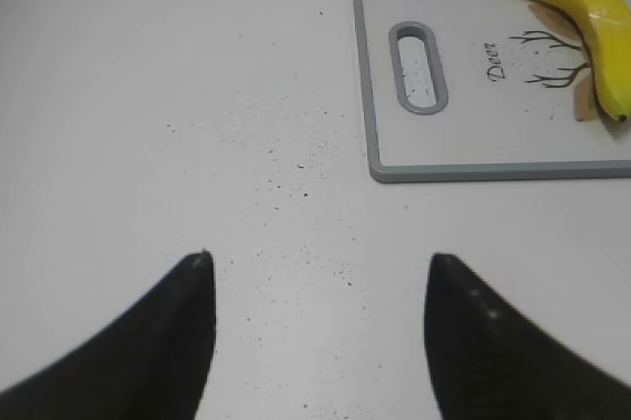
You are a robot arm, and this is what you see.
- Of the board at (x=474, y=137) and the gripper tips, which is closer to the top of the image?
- the board at (x=474, y=137)
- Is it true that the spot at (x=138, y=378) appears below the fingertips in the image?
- yes
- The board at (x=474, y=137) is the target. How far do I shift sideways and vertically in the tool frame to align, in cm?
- 12.0 centimeters to the right, 6.5 centimeters down
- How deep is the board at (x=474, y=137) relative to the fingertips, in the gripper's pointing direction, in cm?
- 29.4 centimeters
